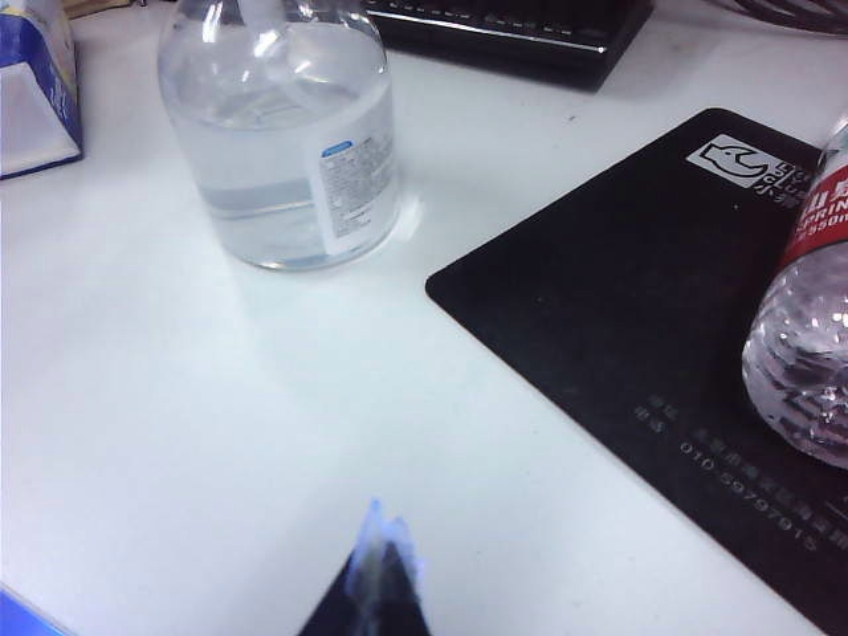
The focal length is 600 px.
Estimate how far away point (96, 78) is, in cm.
37.5
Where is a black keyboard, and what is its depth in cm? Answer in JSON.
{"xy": [566, 40], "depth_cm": 32.3}
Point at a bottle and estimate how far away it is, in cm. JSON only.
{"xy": [274, 86], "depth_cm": 19.8}
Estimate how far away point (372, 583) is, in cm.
16.8
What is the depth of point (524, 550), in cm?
17.3
